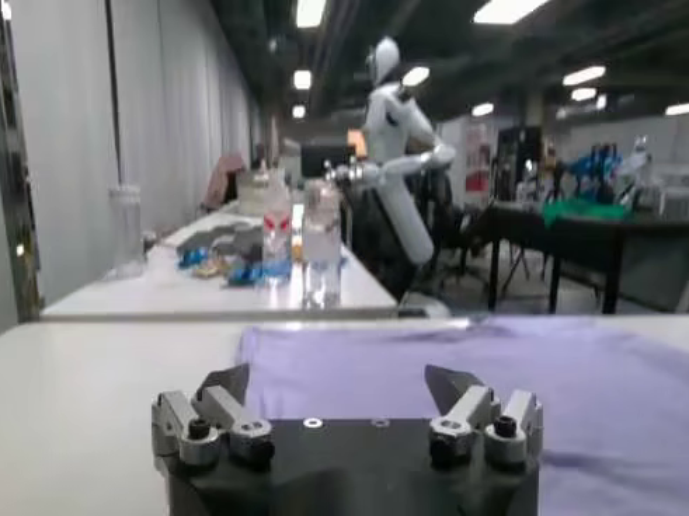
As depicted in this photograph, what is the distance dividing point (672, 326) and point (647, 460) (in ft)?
1.316

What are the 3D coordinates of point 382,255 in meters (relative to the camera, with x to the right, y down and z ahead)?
(0.238, -0.013, 3.020)

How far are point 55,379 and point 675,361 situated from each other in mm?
713

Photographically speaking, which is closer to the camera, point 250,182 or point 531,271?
point 250,182

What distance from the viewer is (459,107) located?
21.810ft

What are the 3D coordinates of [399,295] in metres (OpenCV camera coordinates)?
(0.297, 0.206, 2.589)

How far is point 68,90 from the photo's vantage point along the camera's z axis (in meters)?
2.241

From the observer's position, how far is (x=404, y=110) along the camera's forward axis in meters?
2.158

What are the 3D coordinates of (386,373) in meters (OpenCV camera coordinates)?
(0.046, 0.129, 0.519)

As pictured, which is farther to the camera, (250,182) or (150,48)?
(150,48)

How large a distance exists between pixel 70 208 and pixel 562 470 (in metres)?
2.485

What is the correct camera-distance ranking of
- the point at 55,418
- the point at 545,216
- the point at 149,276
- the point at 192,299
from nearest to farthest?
the point at 55,418 < the point at 192,299 < the point at 149,276 < the point at 545,216

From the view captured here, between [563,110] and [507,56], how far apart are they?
104.5 cm

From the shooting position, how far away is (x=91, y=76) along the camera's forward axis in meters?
2.512

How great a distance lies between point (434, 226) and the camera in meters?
4.009

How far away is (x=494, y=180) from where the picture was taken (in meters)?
5.638

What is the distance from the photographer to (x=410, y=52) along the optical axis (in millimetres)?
6684

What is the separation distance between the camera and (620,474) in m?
0.362

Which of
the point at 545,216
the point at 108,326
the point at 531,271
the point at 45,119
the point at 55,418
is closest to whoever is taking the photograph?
the point at 55,418

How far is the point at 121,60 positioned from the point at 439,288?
2887mm

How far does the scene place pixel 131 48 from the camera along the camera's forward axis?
309.9cm

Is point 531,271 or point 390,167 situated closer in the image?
point 390,167

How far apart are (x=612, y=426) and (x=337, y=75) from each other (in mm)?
6541
